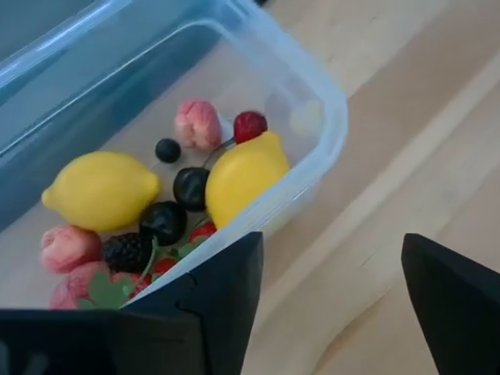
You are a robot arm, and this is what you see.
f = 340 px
Farther from the gripper's fingertips: the tupperware located at (x=104, y=99) or the red berry located at (x=250, y=125)? Format: JSON
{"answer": "tupperware"}
Which sideways direction, as seen in the image, moves the gripper toward the dark berry located at (x=125, y=248)? Format: JSON
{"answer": "left"}
Would a 33 millimetres advance of the gripper leave its fingertips short of the spot where they're even with the dark berry located at (x=125, y=248)? Format: JSON
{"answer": true}
Toward the red berry located at (x=250, y=125) in the image: is the dark berry located at (x=125, y=248) moved up or down? Format: JSON
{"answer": "up"}
